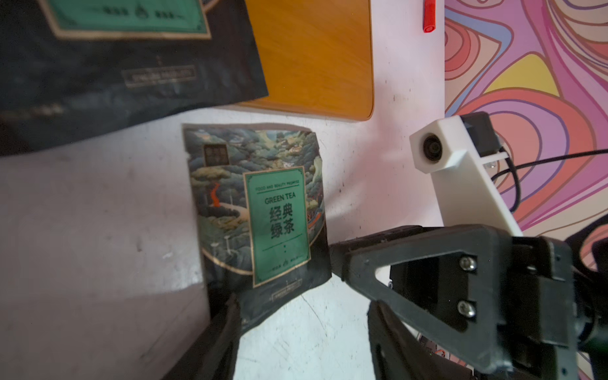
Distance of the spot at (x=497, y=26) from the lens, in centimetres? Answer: Around 46.1cm
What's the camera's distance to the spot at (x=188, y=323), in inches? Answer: Around 3.4in
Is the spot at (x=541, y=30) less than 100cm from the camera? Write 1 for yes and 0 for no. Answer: 1
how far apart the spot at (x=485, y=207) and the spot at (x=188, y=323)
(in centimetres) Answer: Around 17.7cm
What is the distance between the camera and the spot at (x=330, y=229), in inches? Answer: Around 6.1in
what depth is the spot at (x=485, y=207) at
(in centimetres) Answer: Around 14.4cm
